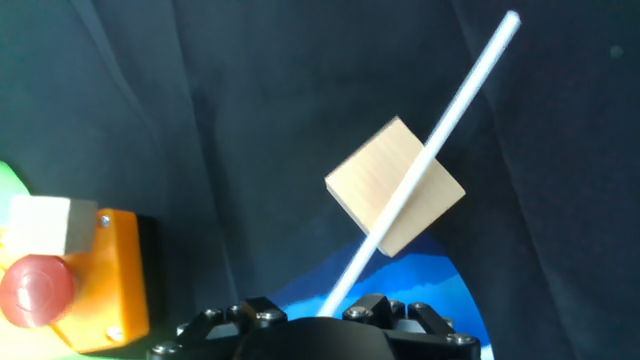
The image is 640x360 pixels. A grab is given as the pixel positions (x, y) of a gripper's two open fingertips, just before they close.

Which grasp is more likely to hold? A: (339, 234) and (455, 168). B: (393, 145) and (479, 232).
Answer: A

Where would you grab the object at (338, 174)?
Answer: [[331, 156], [416, 254]]

